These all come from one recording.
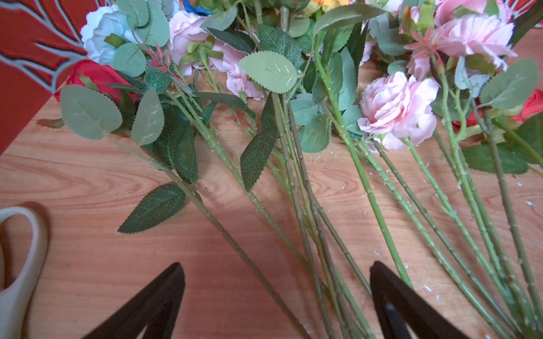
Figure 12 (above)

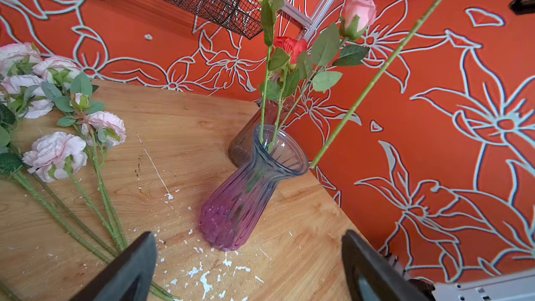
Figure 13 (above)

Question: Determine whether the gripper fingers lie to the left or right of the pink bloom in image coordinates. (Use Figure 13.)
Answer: right

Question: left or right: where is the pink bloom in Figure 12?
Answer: right

